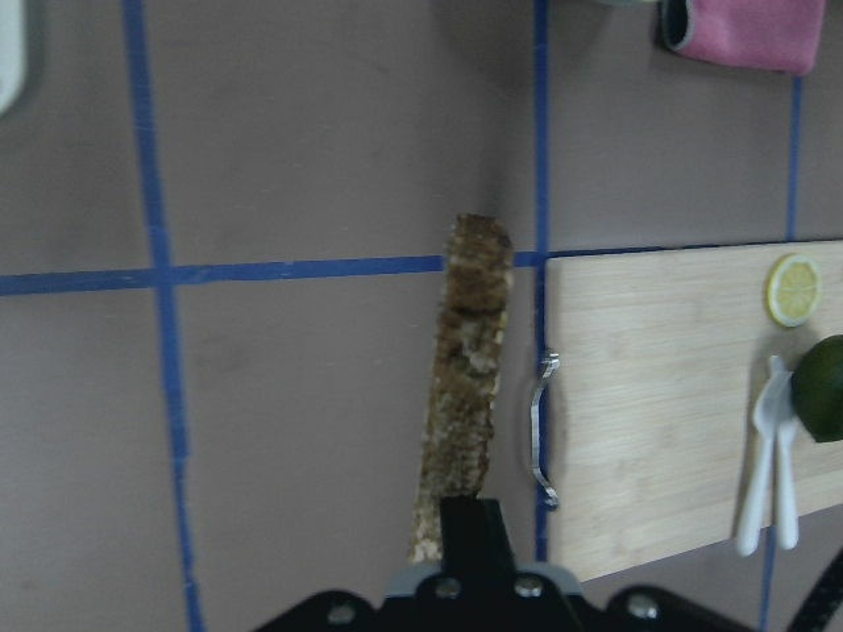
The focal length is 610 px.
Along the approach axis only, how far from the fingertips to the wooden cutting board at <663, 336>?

287 millimetres

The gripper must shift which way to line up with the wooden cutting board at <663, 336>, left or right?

right

